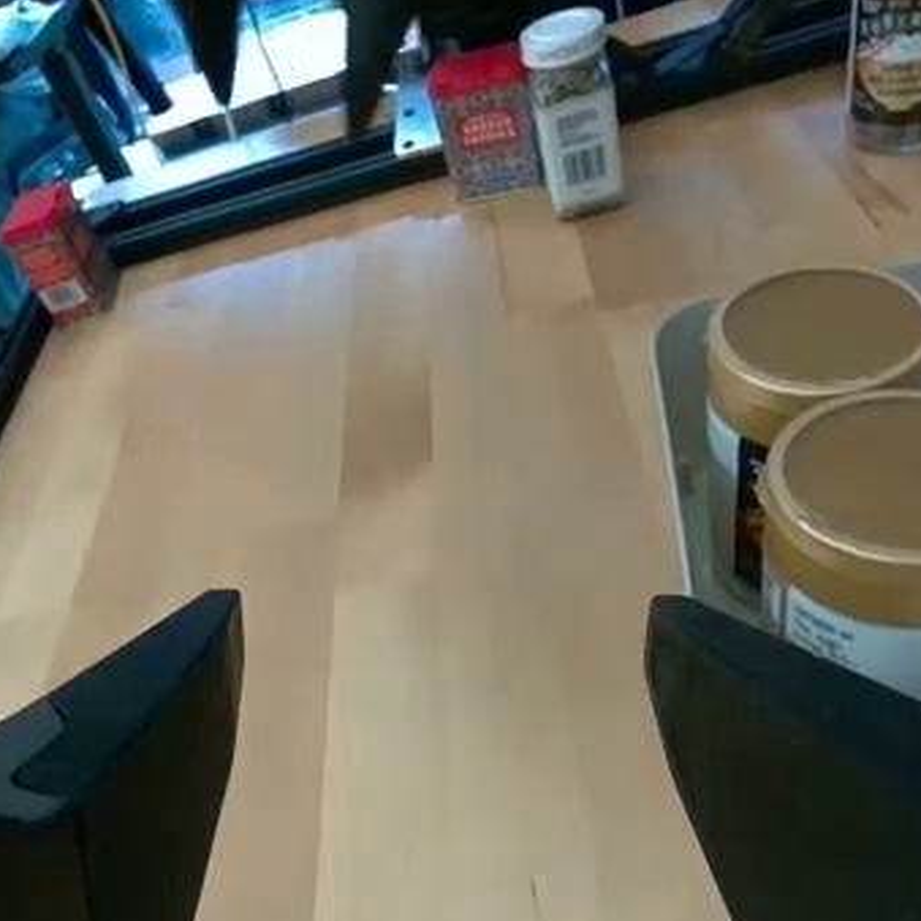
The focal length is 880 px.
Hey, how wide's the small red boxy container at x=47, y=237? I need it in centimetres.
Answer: 5.7 cm.
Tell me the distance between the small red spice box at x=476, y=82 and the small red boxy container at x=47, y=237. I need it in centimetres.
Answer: 30.4 cm.
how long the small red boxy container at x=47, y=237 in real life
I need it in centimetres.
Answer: 9.7 cm.
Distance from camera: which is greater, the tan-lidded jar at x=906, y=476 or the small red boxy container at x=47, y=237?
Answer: The small red boxy container.
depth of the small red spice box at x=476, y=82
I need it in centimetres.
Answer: 53.4 cm.
